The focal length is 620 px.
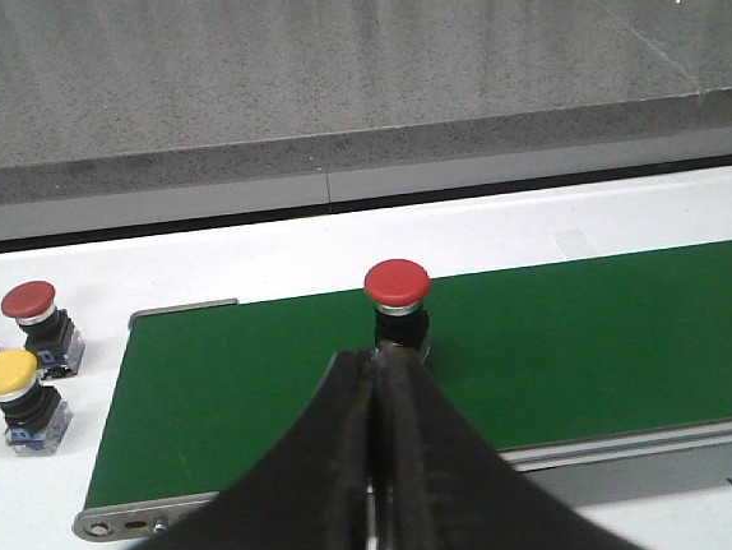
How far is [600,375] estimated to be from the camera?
38.9cm

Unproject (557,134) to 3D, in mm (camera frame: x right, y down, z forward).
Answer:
(192, -141, 620)

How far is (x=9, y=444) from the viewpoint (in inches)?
17.59

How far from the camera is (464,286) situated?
460 mm

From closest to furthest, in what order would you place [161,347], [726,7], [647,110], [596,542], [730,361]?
[596,542] → [730,361] → [161,347] → [647,110] → [726,7]

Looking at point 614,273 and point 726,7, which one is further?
point 726,7

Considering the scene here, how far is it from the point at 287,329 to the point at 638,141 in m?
0.428

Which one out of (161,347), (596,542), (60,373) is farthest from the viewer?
(60,373)

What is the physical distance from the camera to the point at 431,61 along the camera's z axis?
70.7 cm

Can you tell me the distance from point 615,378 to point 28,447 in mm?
398

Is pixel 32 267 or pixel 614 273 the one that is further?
pixel 32 267

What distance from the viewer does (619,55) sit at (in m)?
0.684

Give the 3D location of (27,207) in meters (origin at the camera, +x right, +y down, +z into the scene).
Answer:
(-0.332, -0.067, 0.620)

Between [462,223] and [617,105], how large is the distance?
188 millimetres

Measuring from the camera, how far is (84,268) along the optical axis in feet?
2.029

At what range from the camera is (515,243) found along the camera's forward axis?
1.990 feet

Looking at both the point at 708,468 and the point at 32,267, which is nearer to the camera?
the point at 708,468

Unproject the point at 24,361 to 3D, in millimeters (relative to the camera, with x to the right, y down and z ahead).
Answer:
(-227, 57, 426)

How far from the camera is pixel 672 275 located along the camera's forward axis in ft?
1.487

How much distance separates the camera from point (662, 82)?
627 mm

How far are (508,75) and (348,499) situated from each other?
2.164 ft

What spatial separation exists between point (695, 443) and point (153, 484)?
1.008ft

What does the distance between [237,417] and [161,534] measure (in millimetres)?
337
